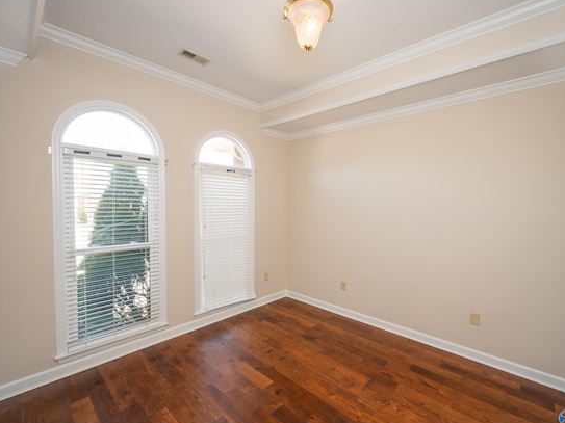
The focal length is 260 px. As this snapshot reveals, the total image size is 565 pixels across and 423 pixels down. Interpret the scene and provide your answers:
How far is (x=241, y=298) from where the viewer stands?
11.3 feet

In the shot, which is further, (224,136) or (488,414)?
(224,136)

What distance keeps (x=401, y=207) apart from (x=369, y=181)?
0.50 m

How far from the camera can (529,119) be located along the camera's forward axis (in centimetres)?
209

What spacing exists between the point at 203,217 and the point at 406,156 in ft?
7.97

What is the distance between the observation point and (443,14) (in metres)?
1.77

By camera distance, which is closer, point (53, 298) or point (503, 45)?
point (503, 45)

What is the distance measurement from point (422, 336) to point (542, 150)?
6.75 feet

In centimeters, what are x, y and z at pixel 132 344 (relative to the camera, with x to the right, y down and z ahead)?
(-145, 130, 258)

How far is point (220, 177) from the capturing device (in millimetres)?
3230

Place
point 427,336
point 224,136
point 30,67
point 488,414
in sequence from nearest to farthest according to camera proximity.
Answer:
point 488,414 → point 30,67 → point 427,336 → point 224,136

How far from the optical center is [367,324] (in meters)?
3.10

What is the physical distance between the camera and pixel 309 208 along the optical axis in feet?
12.4

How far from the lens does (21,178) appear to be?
2046mm

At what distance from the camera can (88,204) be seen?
233 cm

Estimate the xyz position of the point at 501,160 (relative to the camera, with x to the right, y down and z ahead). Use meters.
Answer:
(1.97, -0.46, 2.22)

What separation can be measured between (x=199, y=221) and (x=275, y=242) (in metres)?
1.28

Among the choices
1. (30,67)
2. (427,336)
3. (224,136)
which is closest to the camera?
(30,67)

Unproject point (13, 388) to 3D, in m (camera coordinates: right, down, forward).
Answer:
(-2.01, 1.32, 2.02)

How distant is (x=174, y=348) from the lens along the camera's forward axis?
2641mm

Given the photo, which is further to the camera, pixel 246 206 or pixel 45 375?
pixel 246 206

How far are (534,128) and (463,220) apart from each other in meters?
0.94

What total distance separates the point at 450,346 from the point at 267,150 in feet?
10.5
